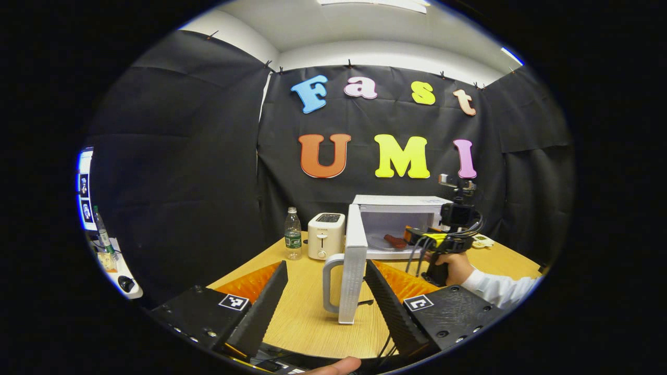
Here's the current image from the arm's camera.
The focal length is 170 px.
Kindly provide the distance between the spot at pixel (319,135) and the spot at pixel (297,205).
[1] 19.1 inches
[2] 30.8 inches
1
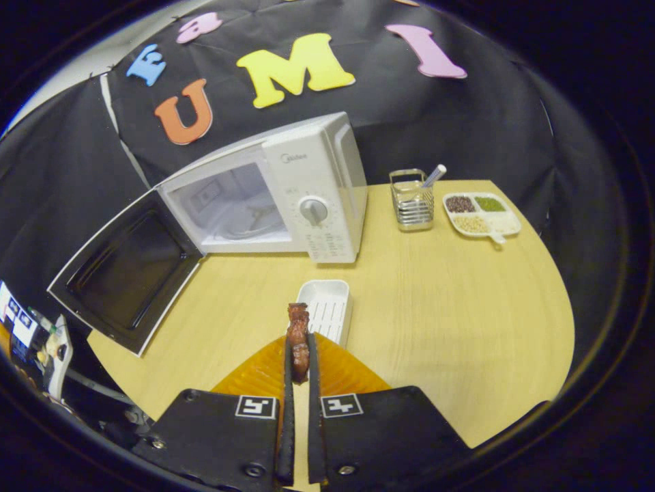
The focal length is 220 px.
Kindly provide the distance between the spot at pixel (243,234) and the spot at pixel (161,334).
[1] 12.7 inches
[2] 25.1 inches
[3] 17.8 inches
1
